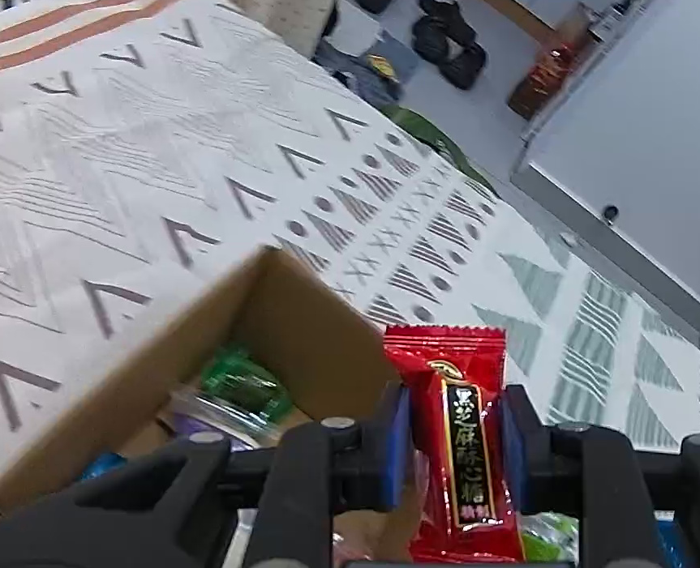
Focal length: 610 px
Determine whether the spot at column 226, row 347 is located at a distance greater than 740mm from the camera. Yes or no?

No

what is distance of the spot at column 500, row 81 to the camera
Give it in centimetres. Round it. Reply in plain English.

Relative to the camera, the spot at column 500, row 81 sits at a depth of 195cm.

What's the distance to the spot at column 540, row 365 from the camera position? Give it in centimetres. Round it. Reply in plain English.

Seen from the camera, the spot at column 540, row 365 lies at a depth of 51cm.

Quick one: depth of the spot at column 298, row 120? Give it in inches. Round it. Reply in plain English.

The spot at column 298, row 120 lies at roughly 22in from the camera.

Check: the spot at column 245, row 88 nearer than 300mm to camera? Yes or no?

No

